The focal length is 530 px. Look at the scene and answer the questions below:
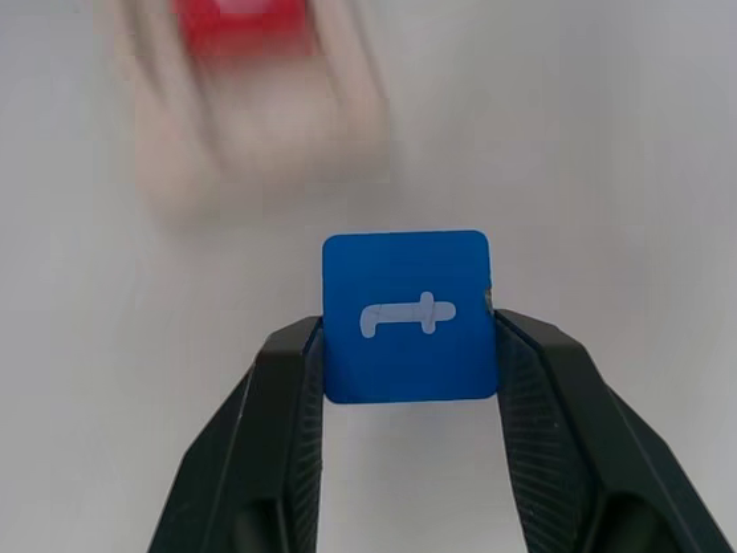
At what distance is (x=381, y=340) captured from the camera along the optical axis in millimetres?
94

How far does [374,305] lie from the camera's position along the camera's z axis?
3.78 inches

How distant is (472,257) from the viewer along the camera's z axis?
0.10 m

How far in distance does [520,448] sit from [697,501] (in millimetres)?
28

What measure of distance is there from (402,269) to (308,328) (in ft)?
0.07

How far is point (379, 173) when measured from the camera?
0.428ft

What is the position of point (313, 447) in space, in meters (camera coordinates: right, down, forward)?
(-0.008, 0.025, 0.077)

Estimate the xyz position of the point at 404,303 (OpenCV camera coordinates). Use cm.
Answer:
(0.7, 0.5, 9.6)

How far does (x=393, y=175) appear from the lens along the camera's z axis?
13.1 centimetres

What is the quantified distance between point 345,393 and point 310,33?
90mm

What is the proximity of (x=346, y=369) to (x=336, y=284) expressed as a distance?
0.052ft

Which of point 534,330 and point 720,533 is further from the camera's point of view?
point 534,330

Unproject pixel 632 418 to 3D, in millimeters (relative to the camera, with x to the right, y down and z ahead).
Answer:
(34, 18, 66)

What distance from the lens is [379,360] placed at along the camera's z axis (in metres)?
0.09

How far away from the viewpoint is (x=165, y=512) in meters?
0.06

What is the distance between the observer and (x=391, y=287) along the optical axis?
0.318 feet

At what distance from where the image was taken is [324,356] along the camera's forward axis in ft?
0.31

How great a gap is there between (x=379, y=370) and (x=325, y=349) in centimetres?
1.0

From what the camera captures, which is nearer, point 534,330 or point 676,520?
point 676,520
